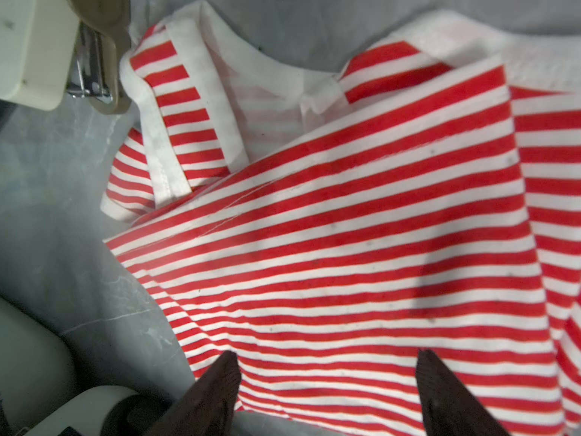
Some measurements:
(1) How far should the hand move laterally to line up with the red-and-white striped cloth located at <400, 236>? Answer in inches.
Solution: right: 1.3 inches
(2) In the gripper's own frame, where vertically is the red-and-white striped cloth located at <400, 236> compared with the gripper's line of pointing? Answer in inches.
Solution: up: 1.4 inches
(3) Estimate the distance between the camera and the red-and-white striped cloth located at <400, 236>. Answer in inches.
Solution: around 4.0 inches
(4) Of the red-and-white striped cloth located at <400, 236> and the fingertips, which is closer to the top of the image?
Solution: the red-and-white striped cloth located at <400, 236>
